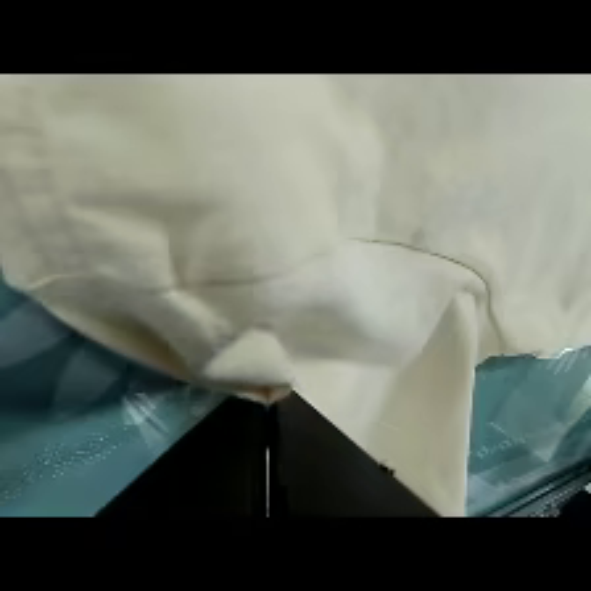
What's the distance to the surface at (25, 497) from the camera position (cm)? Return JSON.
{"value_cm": 14.6}
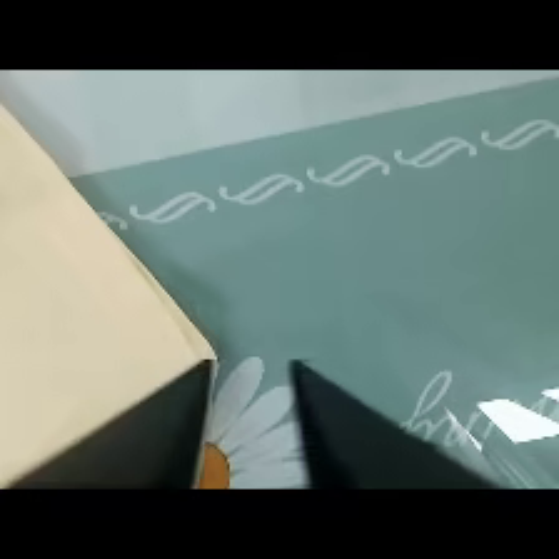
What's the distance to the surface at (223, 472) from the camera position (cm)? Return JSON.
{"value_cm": 26.9}
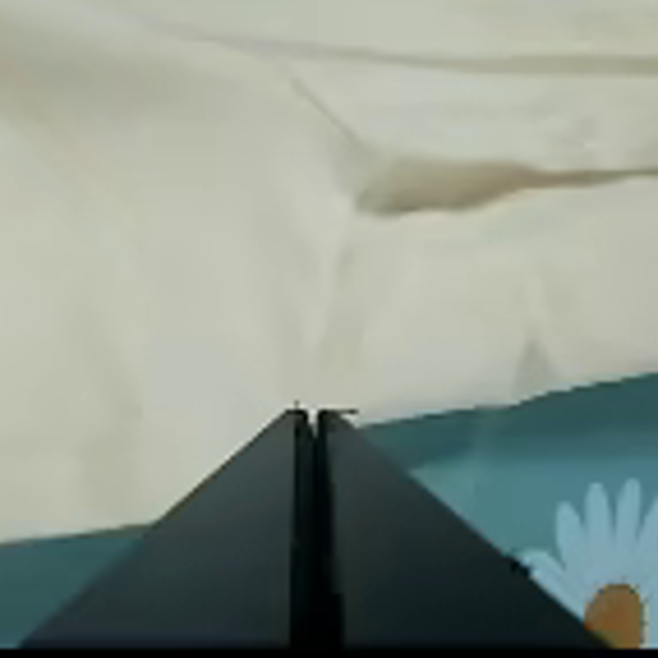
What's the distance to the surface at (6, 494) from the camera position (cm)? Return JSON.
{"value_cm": 29.8}
